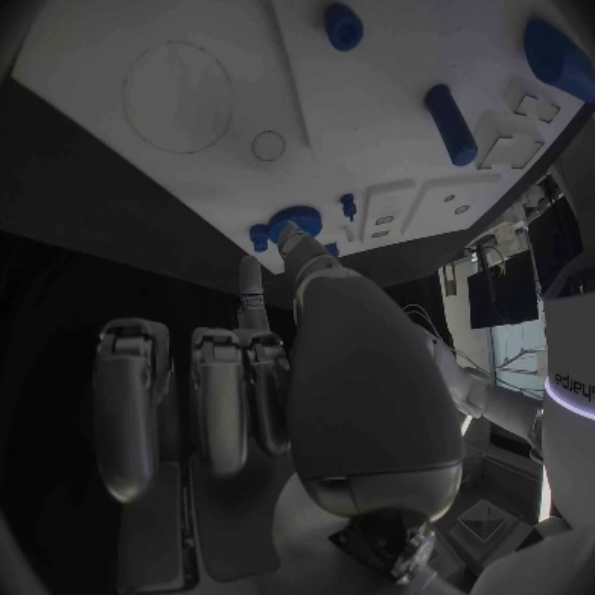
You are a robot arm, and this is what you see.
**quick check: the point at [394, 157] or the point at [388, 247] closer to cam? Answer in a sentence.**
Between the point at [394, 157] and the point at [388, 247], the one more in the foreground is the point at [394, 157].

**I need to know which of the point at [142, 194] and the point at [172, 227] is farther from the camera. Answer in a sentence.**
In terms of distance to the camera, between the point at [142, 194] and the point at [172, 227] the larger belongs to the point at [172, 227].

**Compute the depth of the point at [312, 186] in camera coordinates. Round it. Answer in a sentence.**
The point at [312, 186] lies at roughly 7 in from the camera.

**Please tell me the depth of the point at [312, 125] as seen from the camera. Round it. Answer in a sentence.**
The point at [312, 125] has a depth from the camera of 4 in.

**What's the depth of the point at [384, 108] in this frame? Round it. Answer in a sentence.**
The estimated depth of the point at [384, 108] from the camera is 4 in.

